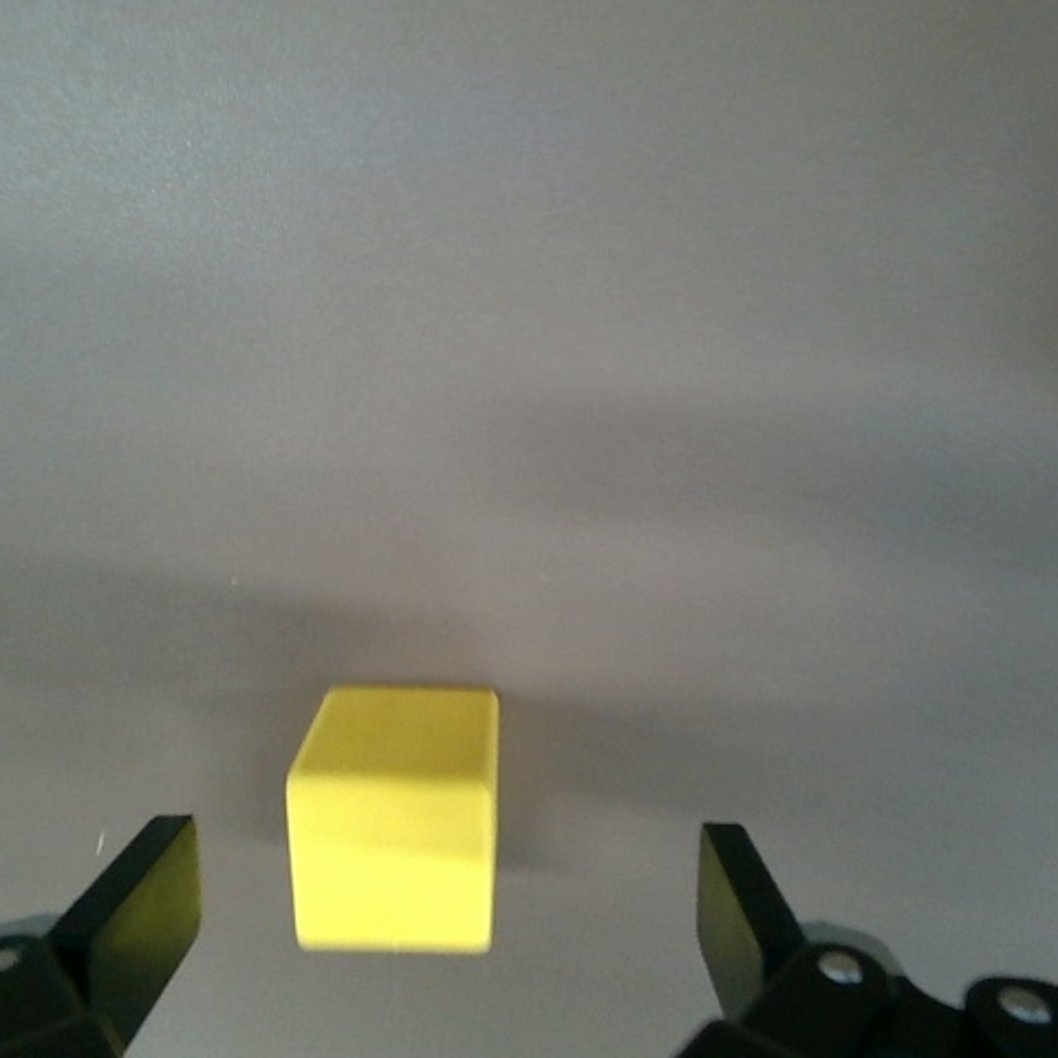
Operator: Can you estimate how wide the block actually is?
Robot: ~5.1cm
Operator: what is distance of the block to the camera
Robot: ~20.4cm
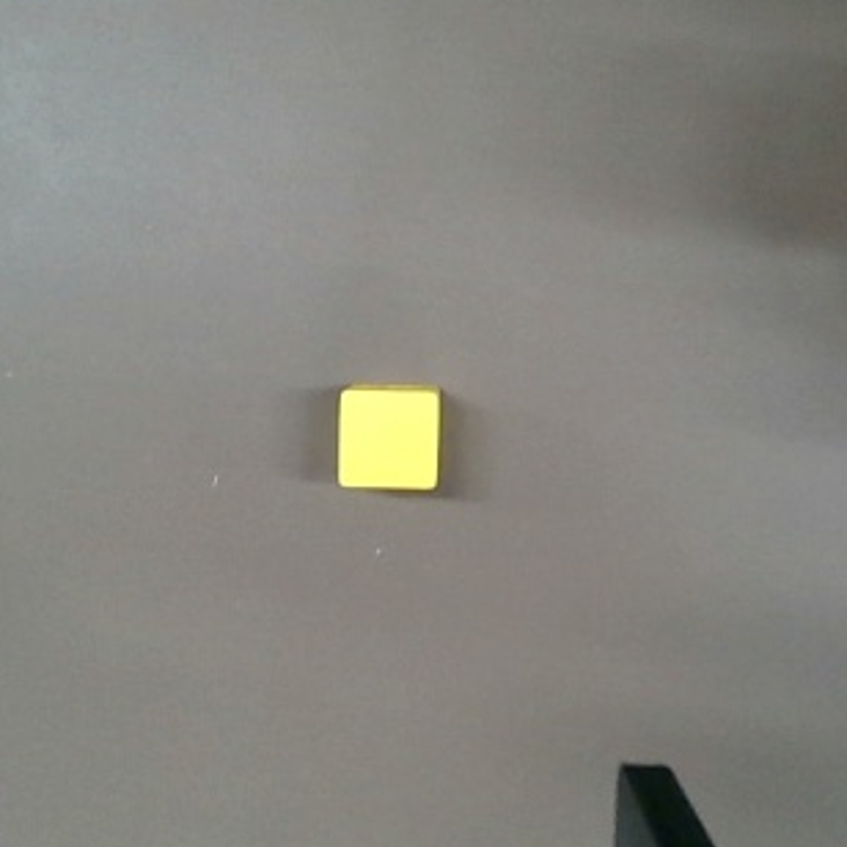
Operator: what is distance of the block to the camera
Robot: ~53.4cm
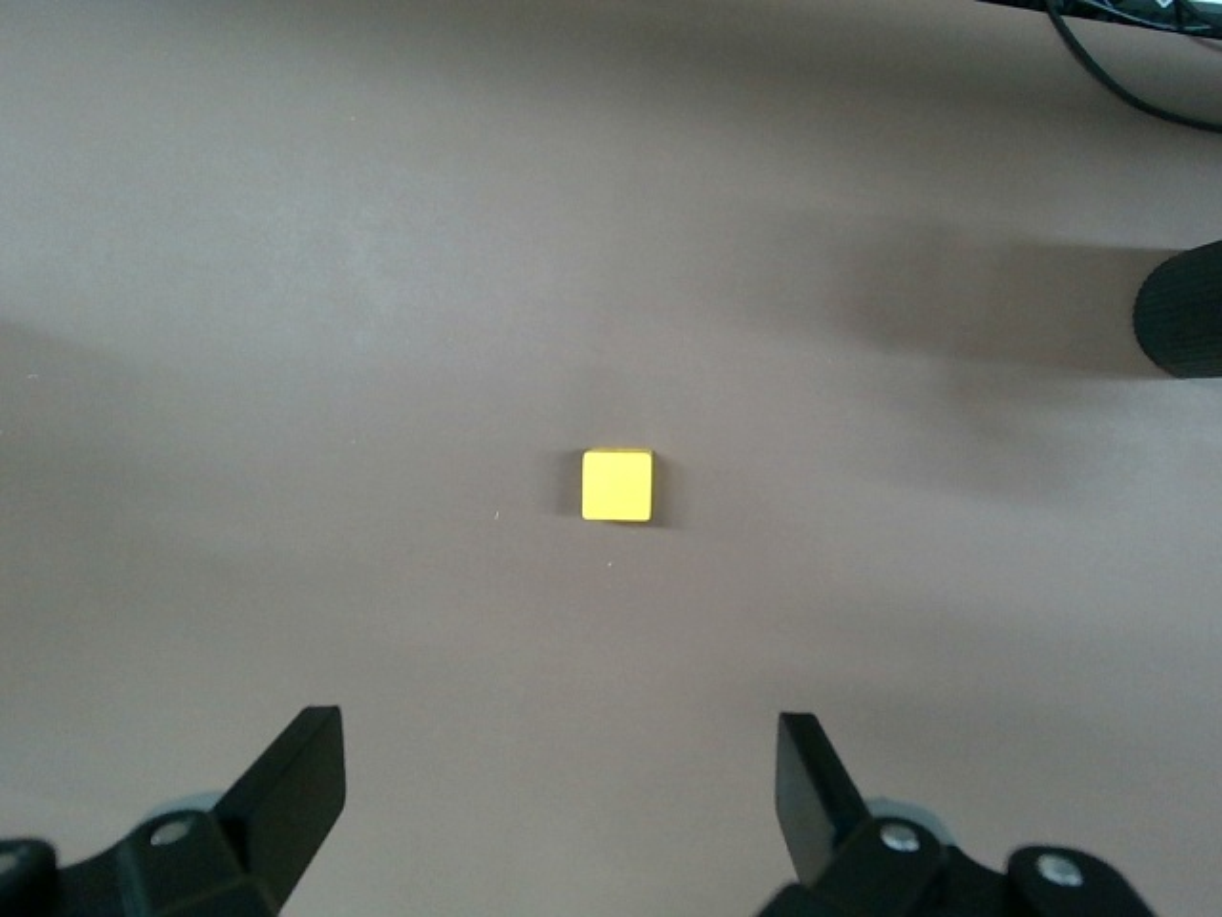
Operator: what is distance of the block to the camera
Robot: ~53.3cm
